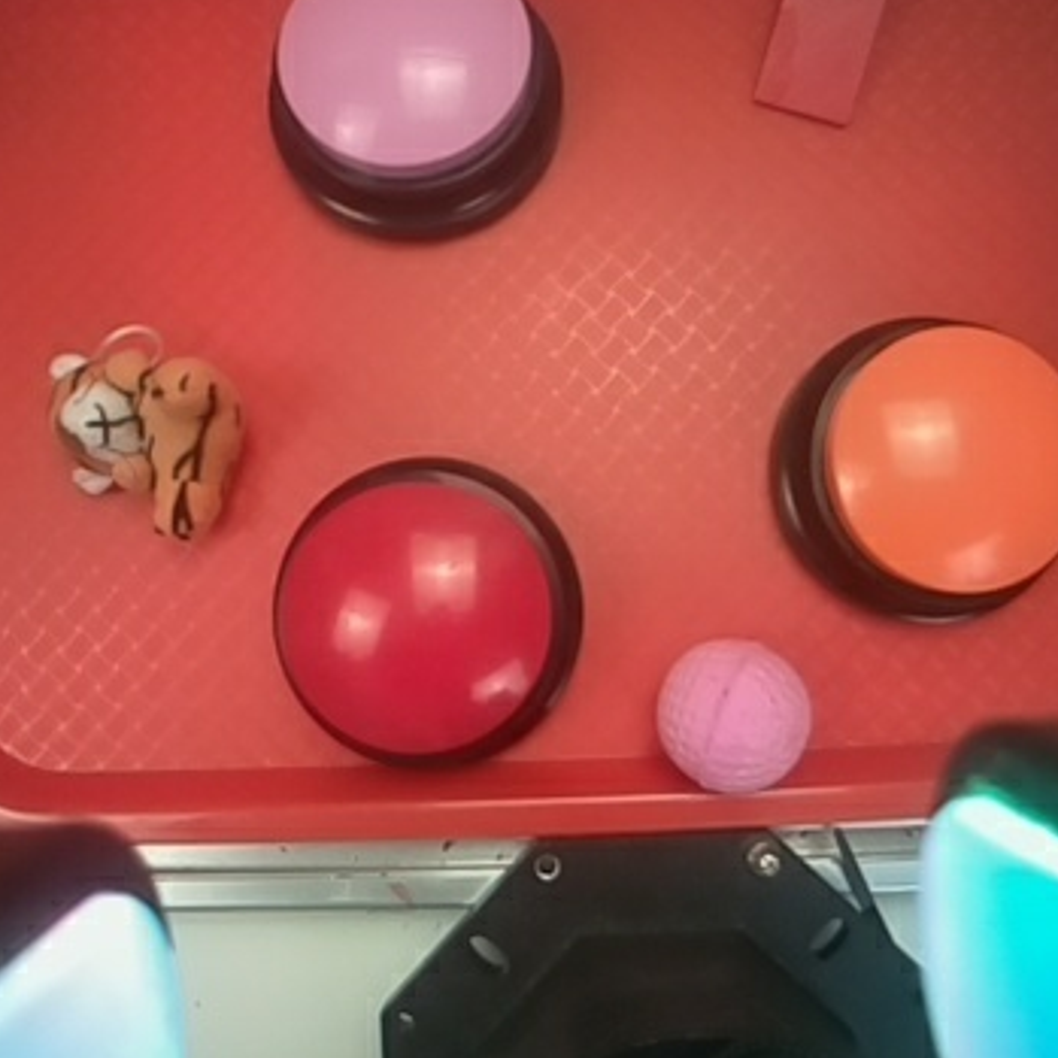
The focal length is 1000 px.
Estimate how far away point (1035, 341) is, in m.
0.299
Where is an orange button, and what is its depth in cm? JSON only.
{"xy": [953, 459], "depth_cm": 26.1}
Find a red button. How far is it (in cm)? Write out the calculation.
Location: (422, 607)
Edge pixels: (274, 612), (580, 612)
Size in the image = 580 - 274 = 306 px
True size ≈ 8.2 cm
Distance from the camera = focal length · true size / size in the image = 1000 · 8.2 / 306 = 26.8 cm
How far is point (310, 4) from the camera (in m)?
0.275
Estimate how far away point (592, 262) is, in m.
0.301
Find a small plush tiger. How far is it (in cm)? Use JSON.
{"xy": [159, 435], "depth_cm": 26.9}
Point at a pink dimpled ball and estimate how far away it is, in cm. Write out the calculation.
Location: (735, 710)
Edge pixels: (656, 716), (810, 716)
Size in the image = 810 - 656 = 154 px
True size ≈ 4.1 cm
Distance from the camera = focal length · true size / size in the image = 1000 · 4.1 / 154 = 26.6 cm
